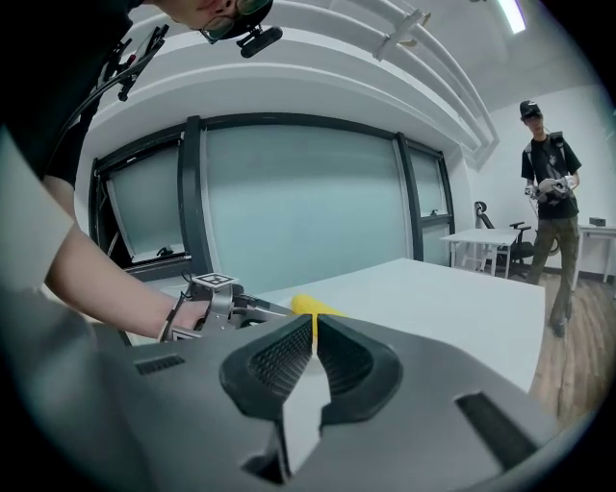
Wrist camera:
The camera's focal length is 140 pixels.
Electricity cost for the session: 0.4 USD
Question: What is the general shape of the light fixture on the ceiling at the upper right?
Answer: A long, narrow strip.

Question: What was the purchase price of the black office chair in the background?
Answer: The photo cannot show that.

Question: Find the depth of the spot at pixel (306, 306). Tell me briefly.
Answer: 8.8 inches from the camera.

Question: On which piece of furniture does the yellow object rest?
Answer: On the white table.

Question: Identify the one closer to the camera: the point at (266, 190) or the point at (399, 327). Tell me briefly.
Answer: The point at (399, 327) is closer.

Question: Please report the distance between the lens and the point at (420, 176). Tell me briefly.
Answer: Roughly 46.0 inches from the viewpoint.

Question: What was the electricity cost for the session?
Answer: 0.4 USD

